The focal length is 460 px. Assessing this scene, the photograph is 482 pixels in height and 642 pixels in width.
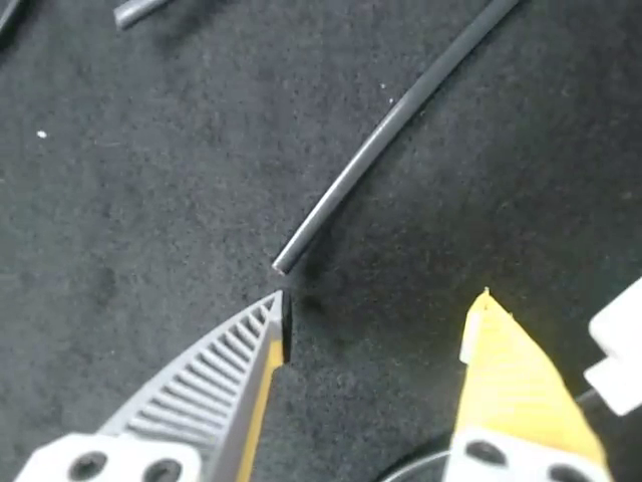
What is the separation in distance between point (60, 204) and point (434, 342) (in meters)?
0.112

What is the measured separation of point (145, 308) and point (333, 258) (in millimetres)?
57

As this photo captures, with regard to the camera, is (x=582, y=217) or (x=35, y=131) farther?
(x=35, y=131)

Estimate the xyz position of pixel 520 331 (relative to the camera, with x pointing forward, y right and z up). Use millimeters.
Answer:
(102, 46, -21)

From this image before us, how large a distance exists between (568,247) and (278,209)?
0.072 meters

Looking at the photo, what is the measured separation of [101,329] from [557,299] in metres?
0.126

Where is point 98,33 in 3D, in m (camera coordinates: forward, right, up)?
(0.123, -0.057, 0.054)

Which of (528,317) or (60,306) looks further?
(60,306)

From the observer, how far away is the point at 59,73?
0.415ft

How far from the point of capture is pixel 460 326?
0.118 meters

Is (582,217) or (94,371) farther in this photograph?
(94,371)

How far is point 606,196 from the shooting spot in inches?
4.24

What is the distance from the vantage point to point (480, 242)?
114 millimetres

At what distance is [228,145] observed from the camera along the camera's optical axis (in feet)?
0.398

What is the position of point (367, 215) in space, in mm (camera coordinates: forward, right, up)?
(118, 15, 5)

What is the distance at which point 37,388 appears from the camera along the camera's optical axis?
14.4 centimetres

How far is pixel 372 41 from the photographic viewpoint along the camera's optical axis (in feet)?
0.365

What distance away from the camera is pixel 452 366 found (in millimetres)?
120

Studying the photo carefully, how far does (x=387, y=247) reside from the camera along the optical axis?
11.8cm

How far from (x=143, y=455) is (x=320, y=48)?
3.75 inches
